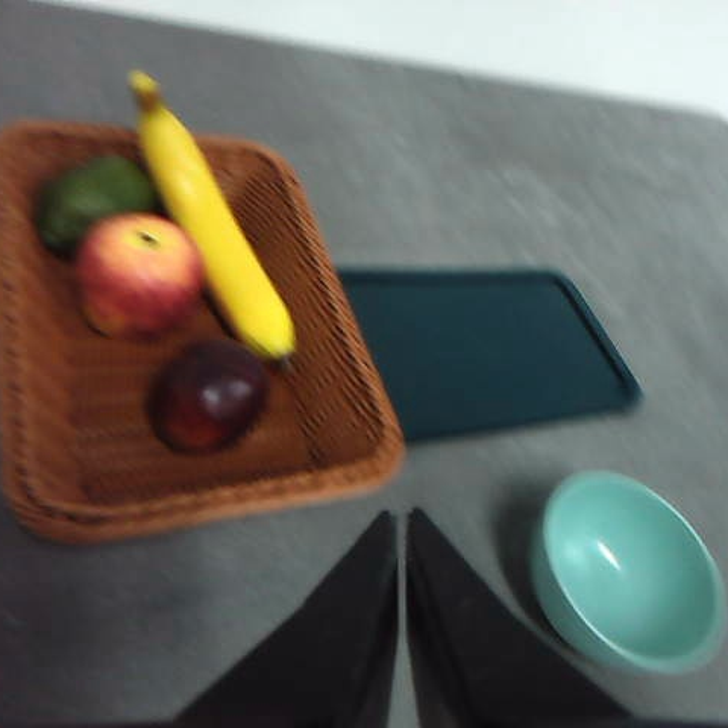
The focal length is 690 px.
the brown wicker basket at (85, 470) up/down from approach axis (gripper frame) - down by 11.0 centimeters
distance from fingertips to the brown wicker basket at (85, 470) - 29.8 centimeters
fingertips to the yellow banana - 33.1 centimeters
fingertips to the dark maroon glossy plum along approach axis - 22.5 centimeters
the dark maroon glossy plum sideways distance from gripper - left by 10.3 centimeters
